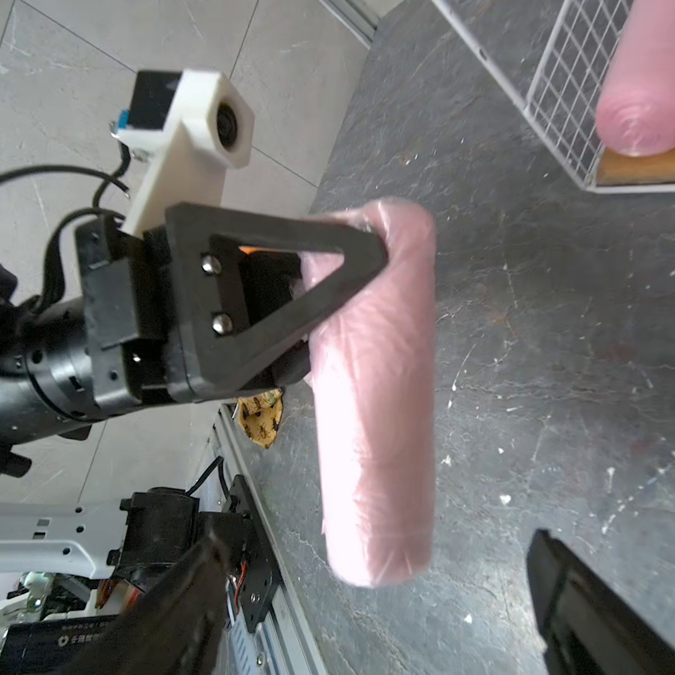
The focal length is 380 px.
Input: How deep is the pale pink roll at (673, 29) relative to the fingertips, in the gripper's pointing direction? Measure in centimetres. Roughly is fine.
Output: 15
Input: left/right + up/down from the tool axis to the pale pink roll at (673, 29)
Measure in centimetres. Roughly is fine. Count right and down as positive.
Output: 13, -13
